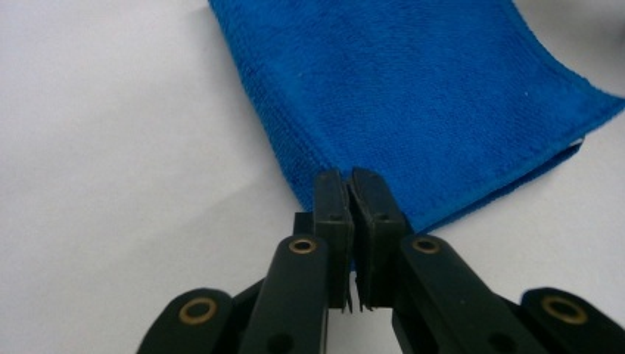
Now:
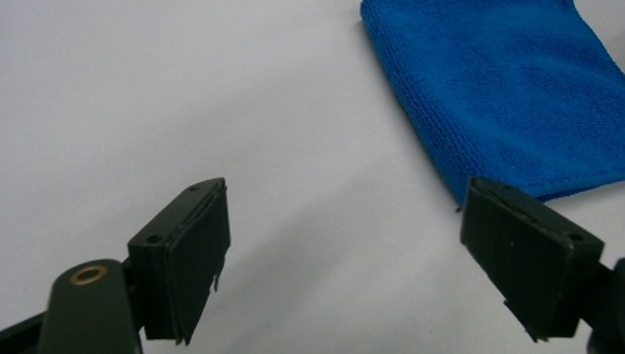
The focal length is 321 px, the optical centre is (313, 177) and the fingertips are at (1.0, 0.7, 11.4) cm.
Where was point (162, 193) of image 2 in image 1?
out of view
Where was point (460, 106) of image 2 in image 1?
[318, 114]
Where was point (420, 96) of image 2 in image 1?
[267, 99]
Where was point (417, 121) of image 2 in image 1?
[271, 133]
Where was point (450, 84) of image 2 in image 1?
[307, 81]
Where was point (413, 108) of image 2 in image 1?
[263, 116]
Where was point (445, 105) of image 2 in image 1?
[300, 111]
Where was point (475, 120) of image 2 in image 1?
[336, 132]
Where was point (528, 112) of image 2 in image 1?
[399, 114]
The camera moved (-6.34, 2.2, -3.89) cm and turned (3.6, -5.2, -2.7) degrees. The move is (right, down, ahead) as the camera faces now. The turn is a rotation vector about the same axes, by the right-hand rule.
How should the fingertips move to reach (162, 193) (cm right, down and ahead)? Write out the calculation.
In image 1: out of view, so can't triangulate
Estimated depth ≈ 14.8 cm
Right of the camera = (x − centre x) × depth / focal length = (162 − 313) × 14.8 / 321 = -7.0 cm
Down from the camera = (y − centre y) × depth / focal length = (193 − 177) × 14.8 / 321 = 0.7 cm
Offset = (right, down, depth) − fingertips = (-7.0, 0.7, 14.8) − (1.0, 0.7, 11.4) = (-8.0, 0.0, 3.4) cm
Would closing now pinch that exact spot? no
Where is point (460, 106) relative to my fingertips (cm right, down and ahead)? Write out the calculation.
In image 1: (318, 114)
Lens distortion: small
Corrected for the turn = (318, 114) rotated by (-3.6, 5.2, 2.7) degrees = (350, 135)
Disparity in x = 350 − 460 = -110 px
Pixels from centre = 350 − 313 = 37 px
Depth = (focal length × move right − pixels from centre × move ahead) / disparity = (321 × (-6.34) − 37 × (-3.89)) / (-110) = (-2035.14 − (-143.93)) / (-110) = -1891.21 / (-110) = 17.2 cm
Right of the camera = (x − centre x) × depth / focal length = (460 − 313) × 17.2 / 321 = 7.9 cm
Down from the camera = (y − centre y) × depth / focal length = (106 − 177) × 17.2 / 321 = -3.8 cm
Offset = (right, down, depth) − fingertips = (7.9, -3.8, 17.2) − (1.0, 0.7, 11.4) = (6.9, -4.5, 5.8) cm
Would closing now pinch that exact spot? no
